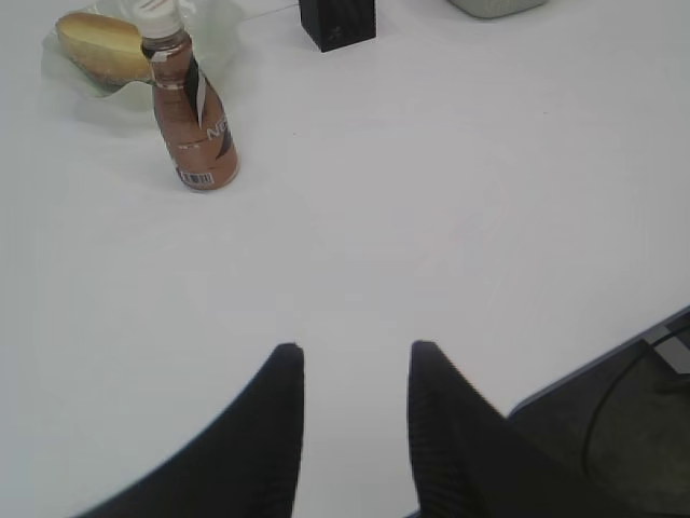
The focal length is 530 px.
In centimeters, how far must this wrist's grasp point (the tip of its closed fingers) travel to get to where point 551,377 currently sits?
29.5

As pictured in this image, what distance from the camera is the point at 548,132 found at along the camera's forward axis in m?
0.527

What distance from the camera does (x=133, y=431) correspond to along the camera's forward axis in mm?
361

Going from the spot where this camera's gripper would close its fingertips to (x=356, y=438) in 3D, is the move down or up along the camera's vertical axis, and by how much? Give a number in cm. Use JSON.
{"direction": "down", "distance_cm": 9.8}

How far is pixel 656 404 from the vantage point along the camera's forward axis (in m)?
0.492

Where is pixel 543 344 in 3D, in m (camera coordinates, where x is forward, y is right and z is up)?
(0.386, 0.144, -0.075)

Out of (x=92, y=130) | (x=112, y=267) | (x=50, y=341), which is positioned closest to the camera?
(x=50, y=341)

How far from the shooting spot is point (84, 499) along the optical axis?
0.335m

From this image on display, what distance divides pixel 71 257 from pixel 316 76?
0.321 meters

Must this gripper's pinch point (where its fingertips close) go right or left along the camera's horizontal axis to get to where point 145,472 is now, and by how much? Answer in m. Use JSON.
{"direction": "left", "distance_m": 0.131}

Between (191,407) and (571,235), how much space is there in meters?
0.329

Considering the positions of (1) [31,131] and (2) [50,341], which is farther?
(1) [31,131]

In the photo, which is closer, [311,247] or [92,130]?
[311,247]

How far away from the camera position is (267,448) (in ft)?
0.257

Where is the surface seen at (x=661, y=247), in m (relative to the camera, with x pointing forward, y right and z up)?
(0.435, 0.257, -0.005)

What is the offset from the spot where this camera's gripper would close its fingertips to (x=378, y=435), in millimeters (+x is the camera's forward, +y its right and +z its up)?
(231, 20, -96)

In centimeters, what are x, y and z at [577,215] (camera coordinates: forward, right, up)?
(46.0, 20.0, 2.2)

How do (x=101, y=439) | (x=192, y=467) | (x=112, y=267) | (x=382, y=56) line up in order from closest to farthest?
(x=192, y=467), (x=101, y=439), (x=112, y=267), (x=382, y=56)

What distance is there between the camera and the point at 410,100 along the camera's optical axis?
1.865 feet

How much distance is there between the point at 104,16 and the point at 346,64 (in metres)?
0.266

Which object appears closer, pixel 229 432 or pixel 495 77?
pixel 229 432

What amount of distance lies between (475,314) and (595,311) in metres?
0.089

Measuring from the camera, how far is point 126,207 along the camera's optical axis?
0.491 m

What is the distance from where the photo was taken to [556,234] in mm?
448

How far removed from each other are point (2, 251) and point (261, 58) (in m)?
0.343

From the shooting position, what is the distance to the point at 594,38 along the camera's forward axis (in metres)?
0.622
